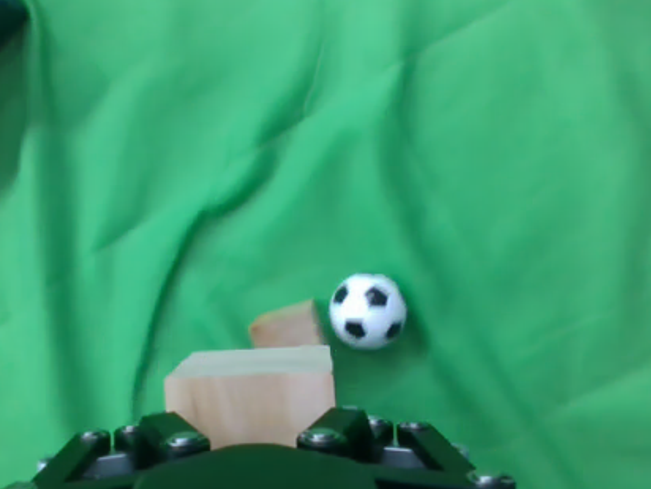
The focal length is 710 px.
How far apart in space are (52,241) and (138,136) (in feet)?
0.231

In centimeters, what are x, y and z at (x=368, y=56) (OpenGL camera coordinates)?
(2.1, 9.2, -35.1)

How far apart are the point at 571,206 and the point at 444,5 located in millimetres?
113

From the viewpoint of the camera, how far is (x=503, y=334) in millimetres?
351

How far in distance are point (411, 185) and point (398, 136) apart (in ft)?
0.081

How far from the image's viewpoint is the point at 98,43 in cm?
36.0

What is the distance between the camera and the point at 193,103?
0.357 m

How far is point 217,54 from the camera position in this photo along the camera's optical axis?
1.168ft

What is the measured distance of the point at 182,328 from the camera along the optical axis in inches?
14.19

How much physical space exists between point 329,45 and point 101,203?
5.55 inches

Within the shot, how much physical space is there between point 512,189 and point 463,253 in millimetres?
38

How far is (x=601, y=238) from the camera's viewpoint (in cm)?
34.7

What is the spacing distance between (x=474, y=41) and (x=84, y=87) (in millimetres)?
198

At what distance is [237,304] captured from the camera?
358mm

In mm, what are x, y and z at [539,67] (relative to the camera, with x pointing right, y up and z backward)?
(101, 84, -346)

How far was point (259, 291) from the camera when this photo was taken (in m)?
0.358

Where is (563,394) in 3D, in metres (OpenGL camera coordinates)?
(0.111, -0.070, -0.349)

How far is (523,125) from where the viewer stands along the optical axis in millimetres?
347
